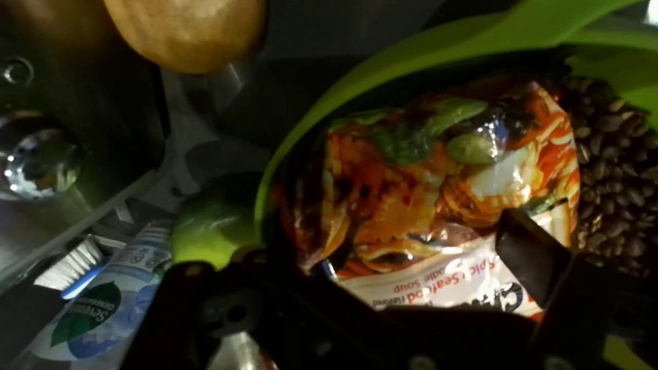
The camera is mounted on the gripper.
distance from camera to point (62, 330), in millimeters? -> It's roughly 241 mm from the lens.
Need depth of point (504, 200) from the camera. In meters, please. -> Depth: 0.145 m.
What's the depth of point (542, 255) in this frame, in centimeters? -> Close to 13.0 cm.
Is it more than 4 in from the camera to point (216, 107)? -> yes
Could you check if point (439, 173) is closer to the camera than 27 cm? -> yes
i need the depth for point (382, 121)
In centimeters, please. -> Roughly 15.0 cm.
